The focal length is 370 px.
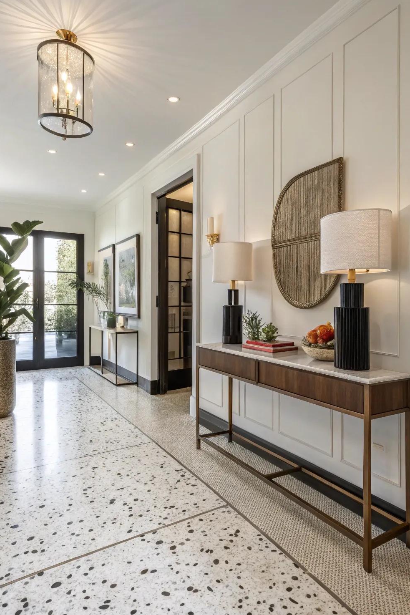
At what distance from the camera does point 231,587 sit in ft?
5.03

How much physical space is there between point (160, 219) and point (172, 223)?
0.29 metres

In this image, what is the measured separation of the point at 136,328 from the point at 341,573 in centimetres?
398

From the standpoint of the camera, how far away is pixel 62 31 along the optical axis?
227cm

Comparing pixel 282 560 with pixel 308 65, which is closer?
pixel 282 560

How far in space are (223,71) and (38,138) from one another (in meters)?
2.16

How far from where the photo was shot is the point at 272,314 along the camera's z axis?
2694 millimetres

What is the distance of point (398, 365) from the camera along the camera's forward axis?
185cm

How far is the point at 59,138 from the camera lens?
3775mm

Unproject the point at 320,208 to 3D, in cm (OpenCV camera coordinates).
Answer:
(72, -61, 227)

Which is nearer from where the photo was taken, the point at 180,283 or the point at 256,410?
the point at 256,410

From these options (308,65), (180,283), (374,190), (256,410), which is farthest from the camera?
(180,283)

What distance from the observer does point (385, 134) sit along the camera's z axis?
1904mm

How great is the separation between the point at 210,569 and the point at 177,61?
3056 mm

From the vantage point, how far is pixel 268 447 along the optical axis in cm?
270

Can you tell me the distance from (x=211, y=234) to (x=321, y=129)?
1288 millimetres

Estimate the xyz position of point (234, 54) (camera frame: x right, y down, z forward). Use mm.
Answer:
(204, -1740, 2518)

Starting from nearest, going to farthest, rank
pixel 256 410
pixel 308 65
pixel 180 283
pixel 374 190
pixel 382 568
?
pixel 382 568
pixel 374 190
pixel 308 65
pixel 256 410
pixel 180 283

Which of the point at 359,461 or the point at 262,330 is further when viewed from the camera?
the point at 262,330

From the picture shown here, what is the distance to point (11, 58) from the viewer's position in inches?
98.7

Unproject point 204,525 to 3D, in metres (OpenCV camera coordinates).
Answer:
(0.00, 1.16, 1.96)

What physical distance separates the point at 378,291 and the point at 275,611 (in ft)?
4.96

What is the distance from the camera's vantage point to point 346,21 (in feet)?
6.88
